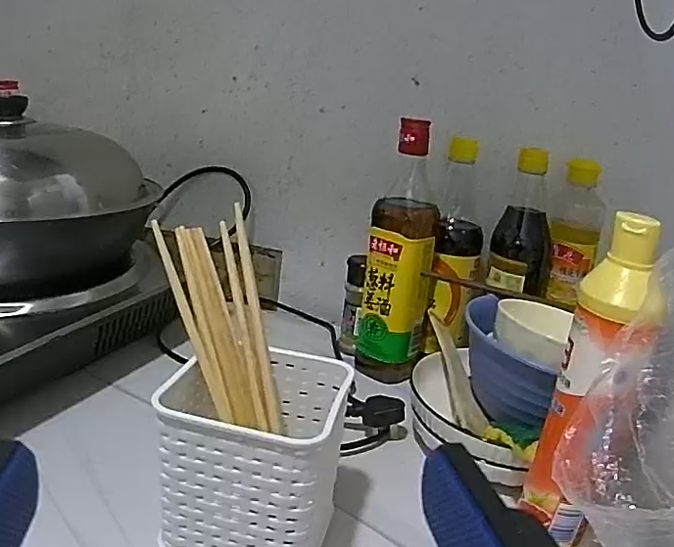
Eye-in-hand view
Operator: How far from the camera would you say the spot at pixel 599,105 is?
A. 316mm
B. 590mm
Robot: B. 590mm
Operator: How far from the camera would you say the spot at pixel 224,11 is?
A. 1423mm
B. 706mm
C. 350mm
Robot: B. 706mm
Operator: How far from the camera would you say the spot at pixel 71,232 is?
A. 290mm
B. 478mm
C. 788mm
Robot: B. 478mm
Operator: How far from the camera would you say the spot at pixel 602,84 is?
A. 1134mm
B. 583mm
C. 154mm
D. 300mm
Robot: B. 583mm
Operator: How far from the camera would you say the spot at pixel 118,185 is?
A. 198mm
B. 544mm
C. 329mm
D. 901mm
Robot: B. 544mm
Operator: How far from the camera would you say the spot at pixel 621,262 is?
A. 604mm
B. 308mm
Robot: B. 308mm
